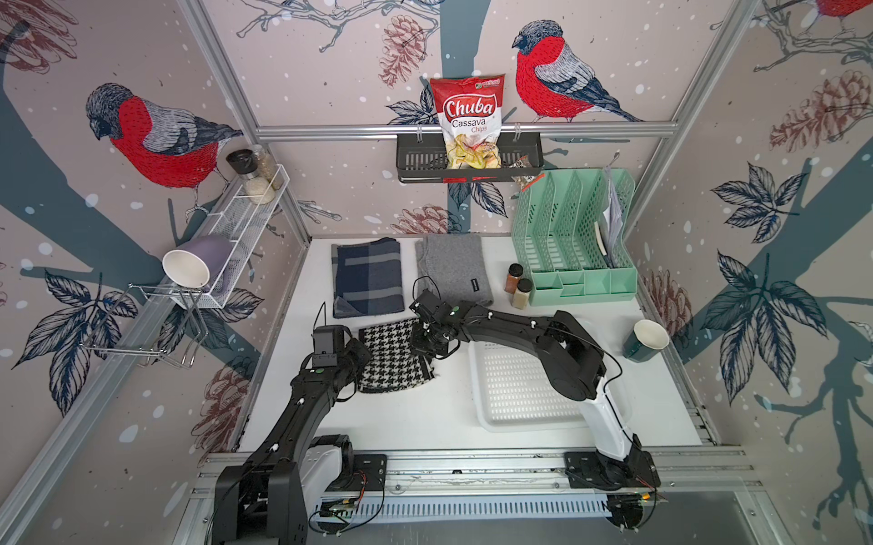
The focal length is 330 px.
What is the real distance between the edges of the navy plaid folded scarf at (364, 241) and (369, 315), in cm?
30.0
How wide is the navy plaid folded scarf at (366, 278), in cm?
22.9
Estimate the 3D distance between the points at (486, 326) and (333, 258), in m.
0.702
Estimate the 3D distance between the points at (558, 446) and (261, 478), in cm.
63.9
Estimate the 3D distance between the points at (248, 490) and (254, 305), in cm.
64.6
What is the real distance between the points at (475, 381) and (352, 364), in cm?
29.0
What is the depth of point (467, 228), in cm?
126.8
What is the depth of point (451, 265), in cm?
109.8
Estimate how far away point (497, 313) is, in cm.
65.0
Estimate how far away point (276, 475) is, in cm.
41.0
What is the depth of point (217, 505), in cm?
40.0
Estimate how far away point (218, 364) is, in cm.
84.0
